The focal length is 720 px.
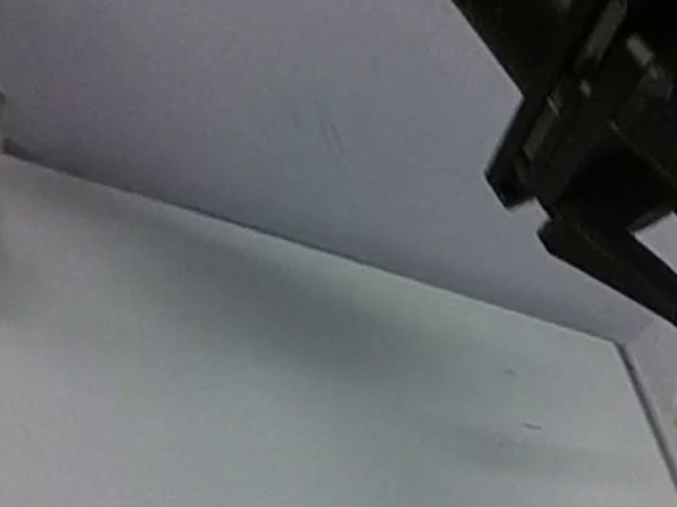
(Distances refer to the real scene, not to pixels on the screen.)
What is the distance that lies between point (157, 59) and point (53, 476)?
1.051 ft

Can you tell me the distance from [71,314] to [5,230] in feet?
0.31

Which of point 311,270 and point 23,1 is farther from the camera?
point 311,270

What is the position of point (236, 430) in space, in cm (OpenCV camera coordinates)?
(-7.2, 12.1, 48.5)

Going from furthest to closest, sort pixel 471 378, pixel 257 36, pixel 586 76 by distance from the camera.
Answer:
1. pixel 471 378
2. pixel 257 36
3. pixel 586 76

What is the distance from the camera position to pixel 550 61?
0.18 m

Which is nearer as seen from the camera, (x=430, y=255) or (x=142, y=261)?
(x=142, y=261)

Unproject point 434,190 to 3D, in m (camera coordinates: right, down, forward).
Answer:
(0.086, -0.057, 0.646)

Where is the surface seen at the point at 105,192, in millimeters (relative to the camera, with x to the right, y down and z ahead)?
(-205, -54, 609)

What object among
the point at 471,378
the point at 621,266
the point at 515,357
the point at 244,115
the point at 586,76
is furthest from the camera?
the point at 515,357

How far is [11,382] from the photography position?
1.419 ft

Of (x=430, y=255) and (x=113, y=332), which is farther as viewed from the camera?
(x=430, y=255)

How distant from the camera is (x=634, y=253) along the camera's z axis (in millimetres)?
199

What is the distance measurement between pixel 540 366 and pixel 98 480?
1.503ft

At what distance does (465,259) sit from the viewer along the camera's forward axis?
704mm

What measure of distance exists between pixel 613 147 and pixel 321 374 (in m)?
0.41

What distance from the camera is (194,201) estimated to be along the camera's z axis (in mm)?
635

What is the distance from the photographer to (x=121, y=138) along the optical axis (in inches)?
23.19

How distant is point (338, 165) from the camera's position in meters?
0.62

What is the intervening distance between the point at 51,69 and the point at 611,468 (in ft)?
2.01

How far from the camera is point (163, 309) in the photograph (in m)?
0.54

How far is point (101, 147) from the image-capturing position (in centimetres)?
59.1

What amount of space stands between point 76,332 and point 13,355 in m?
0.05
